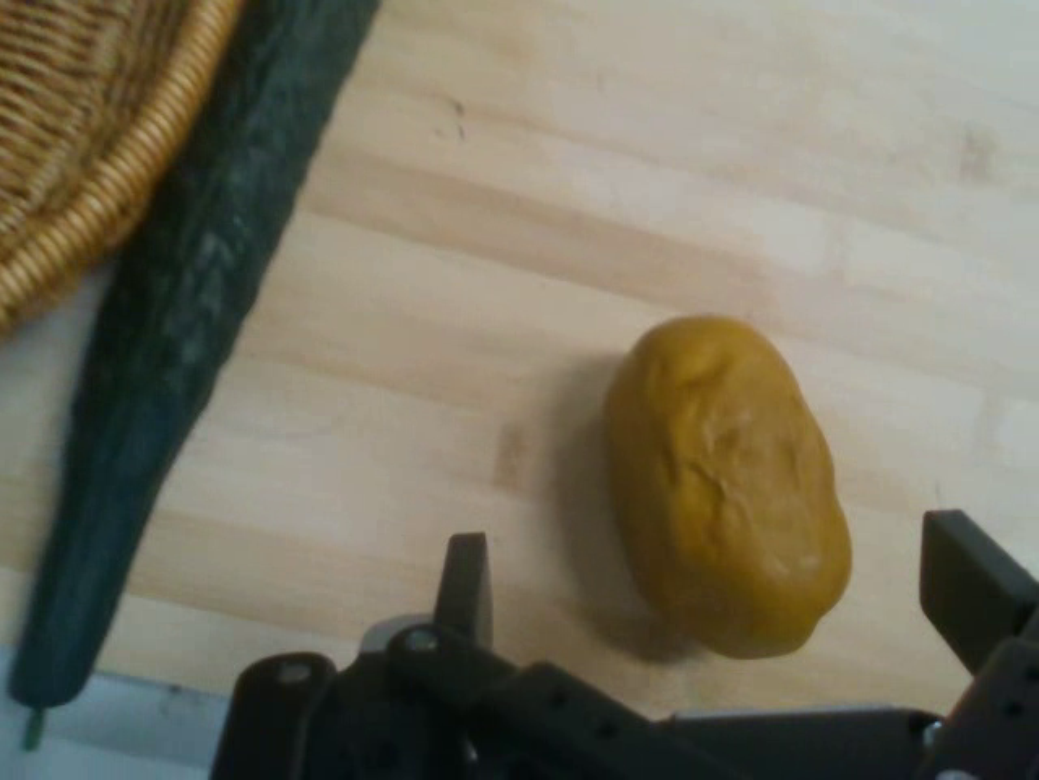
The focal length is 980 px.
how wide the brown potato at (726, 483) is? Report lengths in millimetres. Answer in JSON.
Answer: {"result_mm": 58}
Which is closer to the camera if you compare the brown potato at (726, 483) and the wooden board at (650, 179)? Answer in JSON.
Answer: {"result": "brown potato"}
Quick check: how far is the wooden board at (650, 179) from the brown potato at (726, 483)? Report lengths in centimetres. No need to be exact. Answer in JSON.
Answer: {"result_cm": 12}
